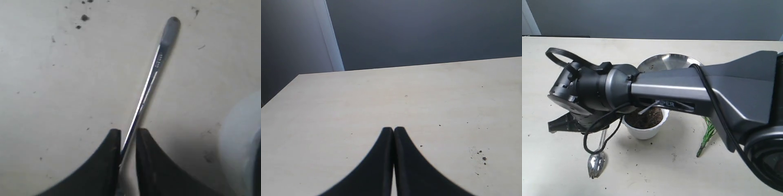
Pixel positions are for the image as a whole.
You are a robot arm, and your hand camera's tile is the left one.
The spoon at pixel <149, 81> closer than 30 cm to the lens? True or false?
True.
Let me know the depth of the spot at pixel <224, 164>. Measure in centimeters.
About 17.4 cm.
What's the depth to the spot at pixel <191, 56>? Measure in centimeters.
About 17.8 cm.
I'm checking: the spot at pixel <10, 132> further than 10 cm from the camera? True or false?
True.
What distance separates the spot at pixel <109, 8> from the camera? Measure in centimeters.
About 17.9 cm.
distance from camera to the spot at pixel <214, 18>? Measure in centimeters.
About 17.8 cm.
